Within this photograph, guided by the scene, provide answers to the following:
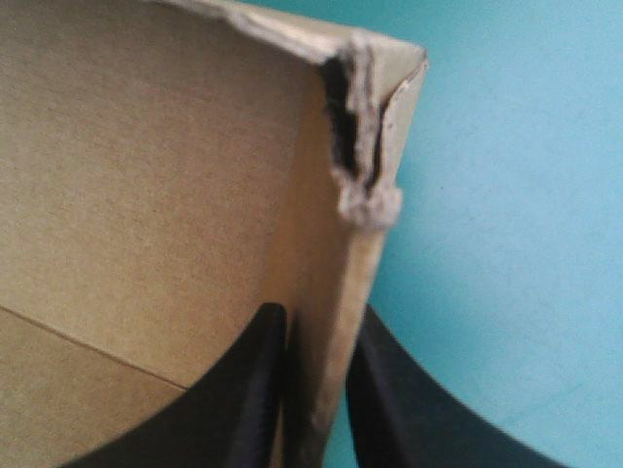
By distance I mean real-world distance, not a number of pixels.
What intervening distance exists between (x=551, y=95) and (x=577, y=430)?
15.2cm

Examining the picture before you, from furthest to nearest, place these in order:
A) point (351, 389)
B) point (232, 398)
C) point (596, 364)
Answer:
point (596, 364) → point (351, 389) → point (232, 398)

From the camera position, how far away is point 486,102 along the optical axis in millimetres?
234

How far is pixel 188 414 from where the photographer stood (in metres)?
0.072

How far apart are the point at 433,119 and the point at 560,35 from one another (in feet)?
0.227

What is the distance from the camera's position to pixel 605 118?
0.730ft

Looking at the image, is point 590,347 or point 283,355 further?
point 590,347

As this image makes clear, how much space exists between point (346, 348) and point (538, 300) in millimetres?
160

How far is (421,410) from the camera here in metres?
0.075

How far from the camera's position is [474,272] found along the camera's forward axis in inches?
8.97

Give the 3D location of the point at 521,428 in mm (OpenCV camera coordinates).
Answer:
(95, 97, 218)

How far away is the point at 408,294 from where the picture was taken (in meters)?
0.233

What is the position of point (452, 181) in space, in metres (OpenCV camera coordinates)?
(0.069, -0.014, 0.234)

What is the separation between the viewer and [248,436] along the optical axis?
6.7 centimetres

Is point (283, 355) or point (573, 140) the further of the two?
point (573, 140)

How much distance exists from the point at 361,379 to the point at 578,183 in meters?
0.176

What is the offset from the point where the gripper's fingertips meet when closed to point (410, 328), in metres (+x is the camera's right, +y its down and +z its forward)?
(0.046, 0.024, 0.109)

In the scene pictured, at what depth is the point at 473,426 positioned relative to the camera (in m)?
0.071

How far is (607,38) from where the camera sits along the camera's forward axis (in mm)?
225

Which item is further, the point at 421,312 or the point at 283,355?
the point at 421,312

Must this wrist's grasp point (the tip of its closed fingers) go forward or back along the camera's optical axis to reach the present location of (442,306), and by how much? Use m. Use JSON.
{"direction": "forward", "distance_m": 0.107}

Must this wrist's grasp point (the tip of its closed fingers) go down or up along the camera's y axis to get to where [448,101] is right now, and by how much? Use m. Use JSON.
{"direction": "up", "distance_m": 0.086}

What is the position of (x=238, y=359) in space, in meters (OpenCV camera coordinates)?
(-0.014, 0.028, 0.090)

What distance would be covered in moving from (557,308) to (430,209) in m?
0.071

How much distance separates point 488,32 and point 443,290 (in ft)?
0.417

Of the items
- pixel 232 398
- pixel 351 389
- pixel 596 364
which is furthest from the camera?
pixel 596 364

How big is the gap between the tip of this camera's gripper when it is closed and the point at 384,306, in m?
0.118
